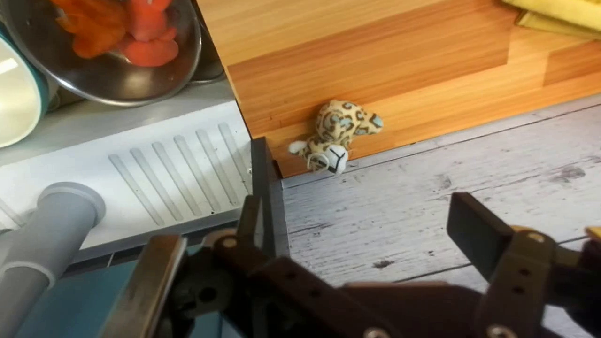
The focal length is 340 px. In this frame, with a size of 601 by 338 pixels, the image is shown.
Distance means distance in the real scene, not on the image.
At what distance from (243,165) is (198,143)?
4.1 centimetres

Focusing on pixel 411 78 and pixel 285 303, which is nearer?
pixel 285 303

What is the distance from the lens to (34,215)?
265 millimetres

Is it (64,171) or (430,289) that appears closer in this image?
(430,289)

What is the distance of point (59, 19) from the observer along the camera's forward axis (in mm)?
260

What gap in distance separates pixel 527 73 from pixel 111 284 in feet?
1.131

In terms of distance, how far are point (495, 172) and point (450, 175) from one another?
29 mm

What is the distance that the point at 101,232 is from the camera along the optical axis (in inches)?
12.39

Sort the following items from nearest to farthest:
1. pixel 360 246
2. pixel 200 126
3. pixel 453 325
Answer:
pixel 453 325 < pixel 360 246 < pixel 200 126

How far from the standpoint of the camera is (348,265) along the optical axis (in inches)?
8.38

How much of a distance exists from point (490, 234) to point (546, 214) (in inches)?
4.48

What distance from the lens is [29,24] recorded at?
250 mm

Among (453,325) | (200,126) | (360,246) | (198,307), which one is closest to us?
(453,325)

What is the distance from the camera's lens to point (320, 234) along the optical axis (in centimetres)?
23.7

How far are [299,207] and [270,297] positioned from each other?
17.5 centimetres

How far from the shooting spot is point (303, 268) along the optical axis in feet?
0.304

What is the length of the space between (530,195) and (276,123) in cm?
18.0

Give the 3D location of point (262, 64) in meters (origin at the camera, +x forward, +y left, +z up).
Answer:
(0.239, 0.026, 0.073)

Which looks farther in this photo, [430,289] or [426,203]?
[426,203]

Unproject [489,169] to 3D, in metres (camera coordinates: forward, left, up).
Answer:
(0.245, -0.135, 0.000)

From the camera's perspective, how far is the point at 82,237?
277 mm

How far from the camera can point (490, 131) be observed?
0.274m

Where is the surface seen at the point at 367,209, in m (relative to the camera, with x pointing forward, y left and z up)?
(0.242, -0.048, -0.028)
